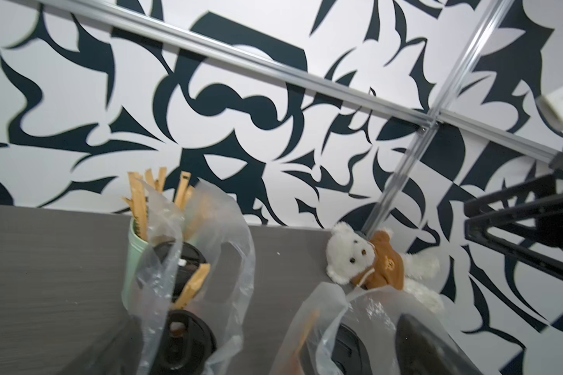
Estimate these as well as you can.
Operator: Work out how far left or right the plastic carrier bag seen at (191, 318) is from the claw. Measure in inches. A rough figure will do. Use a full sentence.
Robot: Taken left-right from the claw, the plastic carrier bag seen at (191, 318) is located 3 in left.
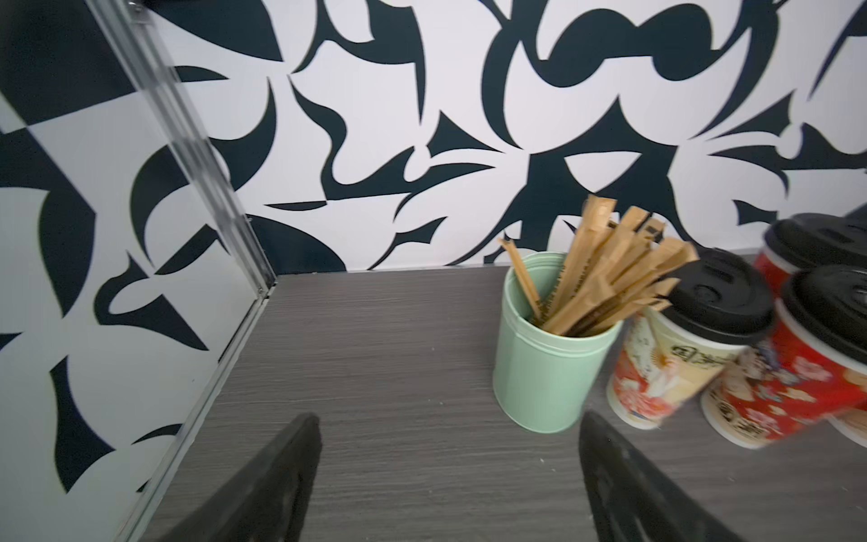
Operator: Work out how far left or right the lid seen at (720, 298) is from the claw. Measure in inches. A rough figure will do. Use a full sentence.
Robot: Taken left-right from the claw, the lid seen at (720, 298) is located 8 in right.
